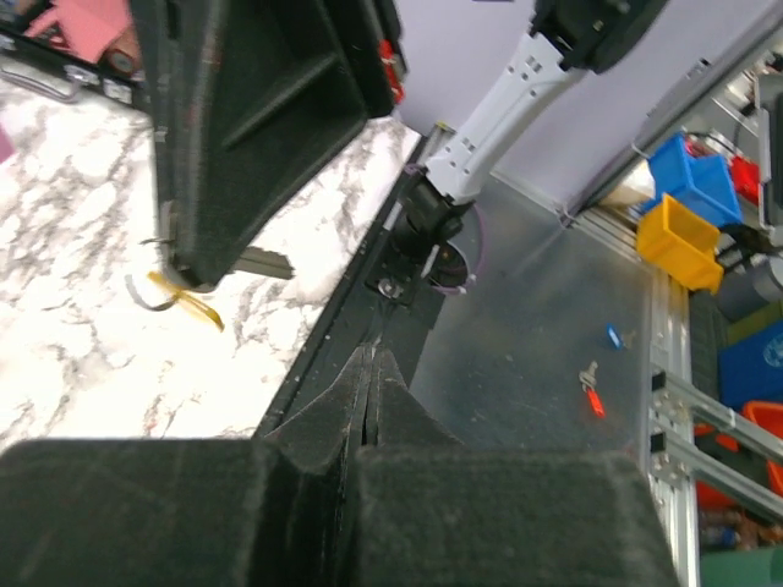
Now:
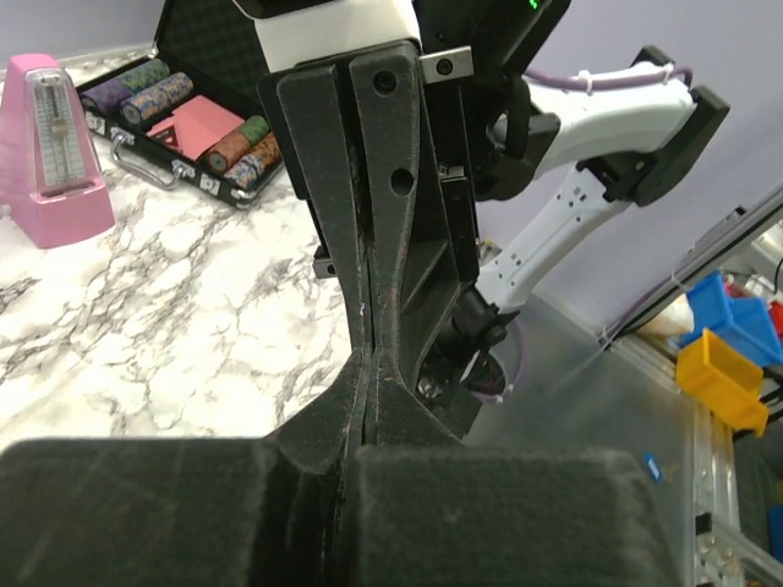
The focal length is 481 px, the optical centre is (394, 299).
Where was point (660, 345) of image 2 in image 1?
[621, 215]
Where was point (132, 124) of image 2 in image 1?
[6, 22]
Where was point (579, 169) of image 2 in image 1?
[532, 35]
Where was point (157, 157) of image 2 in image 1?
[47, 63]
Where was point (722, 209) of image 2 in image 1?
[684, 64]
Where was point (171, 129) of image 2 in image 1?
[56, 25]
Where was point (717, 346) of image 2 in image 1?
[676, 211]
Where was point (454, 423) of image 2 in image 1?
[419, 319]
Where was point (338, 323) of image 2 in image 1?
[288, 233]
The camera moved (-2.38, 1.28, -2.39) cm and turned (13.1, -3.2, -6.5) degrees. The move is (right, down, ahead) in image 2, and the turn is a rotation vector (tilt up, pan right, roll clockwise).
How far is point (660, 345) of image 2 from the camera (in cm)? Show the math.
Match in image 1: (621, 215)
Lens distortion: small
With the camera's turn undone = (621, 215) rotated by (-13.1, 3.2, 6.5) degrees = (655, 353)
Shift in y = 353 - 345 = 8 px, too small to triangulate
Depth by eye: about 99.2 cm
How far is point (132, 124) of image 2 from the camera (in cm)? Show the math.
Match in image 1: (6, 22)
Lens distortion: small
With the camera's turn undone = (6, 22) rotated by (-13.1, 3.2, 6.5) degrees = (107, 127)
Shift in x = 107 - 132 = -25 px
Pixels from centre = 107 - 394 = -287 px
Depth = (focal length * move right - pixels from centre * move ahead) / shift = (481 * (-2.38) - (-287) * (-2.39)) / (-25) = (-1144.78 - 685.93) / (-25) = -1830.71 / (-25) = 73.2 cm
